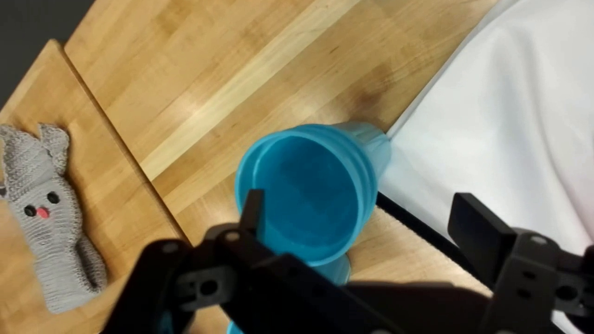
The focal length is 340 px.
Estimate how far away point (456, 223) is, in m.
0.155
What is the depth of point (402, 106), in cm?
28.8
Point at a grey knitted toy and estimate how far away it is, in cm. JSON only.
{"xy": [47, 232], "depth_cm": 48.1}
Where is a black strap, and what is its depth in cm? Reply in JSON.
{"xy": [417, 226], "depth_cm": 29.8}
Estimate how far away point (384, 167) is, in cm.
28.2
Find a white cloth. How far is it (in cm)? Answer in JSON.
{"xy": [519, 116], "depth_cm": 25.6}
